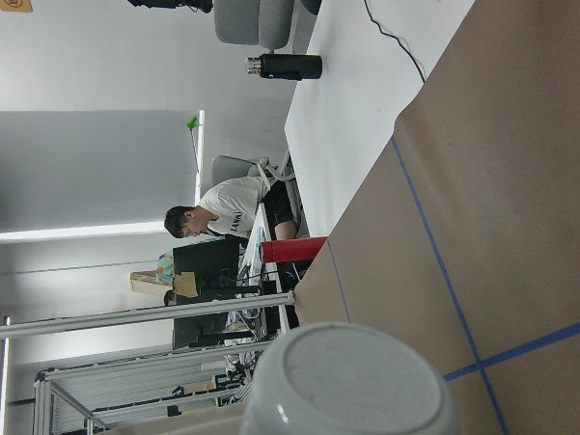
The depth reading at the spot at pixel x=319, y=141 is 141 cm.
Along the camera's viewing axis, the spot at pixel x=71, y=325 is 125 cm out.
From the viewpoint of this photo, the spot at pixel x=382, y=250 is 85 cm away.
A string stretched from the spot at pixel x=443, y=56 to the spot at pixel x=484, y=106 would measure 12 cm.
